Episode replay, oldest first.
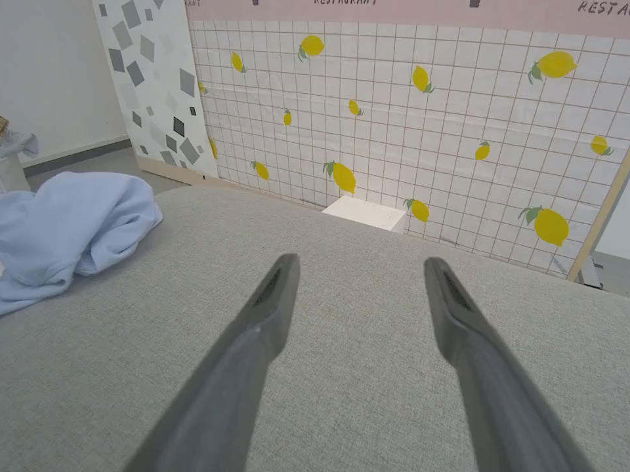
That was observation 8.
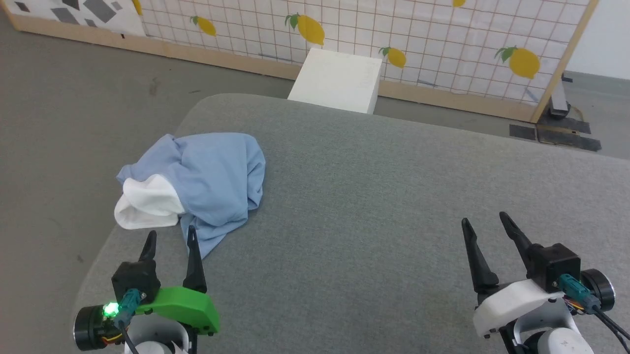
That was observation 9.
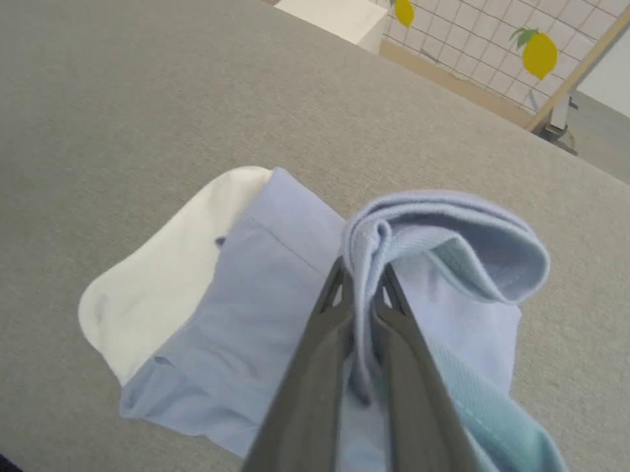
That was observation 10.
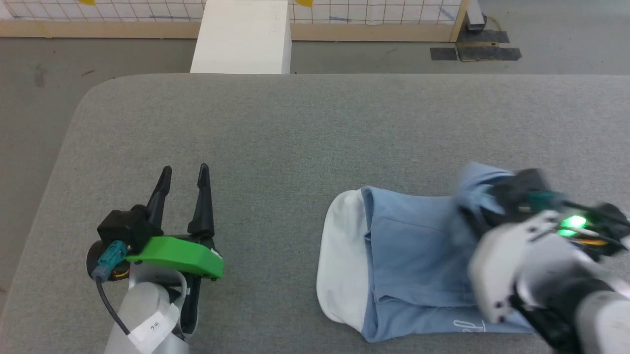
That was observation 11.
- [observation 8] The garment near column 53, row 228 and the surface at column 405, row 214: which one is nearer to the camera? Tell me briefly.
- Going with the garment near column 53, row 228.
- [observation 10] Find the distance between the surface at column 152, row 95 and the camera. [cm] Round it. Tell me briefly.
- 33 cm from the camera.
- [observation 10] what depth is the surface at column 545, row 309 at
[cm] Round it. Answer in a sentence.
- The surface at column 545, row 309 sits about 25 cm away.
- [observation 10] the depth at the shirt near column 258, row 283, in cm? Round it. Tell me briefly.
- Maybe 24 cm.
